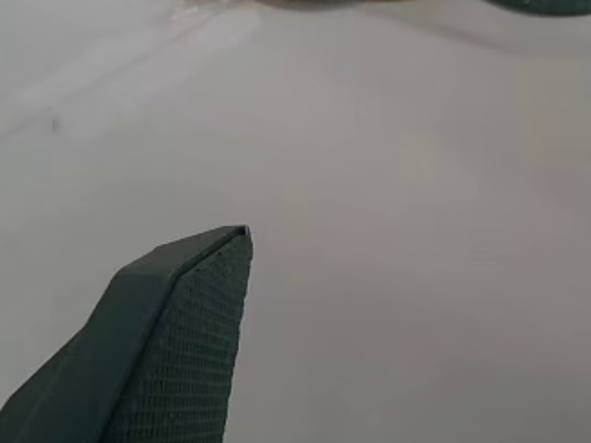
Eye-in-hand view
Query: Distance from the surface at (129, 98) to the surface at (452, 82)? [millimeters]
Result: 132
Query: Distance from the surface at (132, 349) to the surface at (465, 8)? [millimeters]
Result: 299
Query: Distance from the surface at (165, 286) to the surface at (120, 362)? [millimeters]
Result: 12
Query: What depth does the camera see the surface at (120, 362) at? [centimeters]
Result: 6.8
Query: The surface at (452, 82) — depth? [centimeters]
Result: 28.2
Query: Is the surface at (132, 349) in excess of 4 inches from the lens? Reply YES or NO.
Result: NO
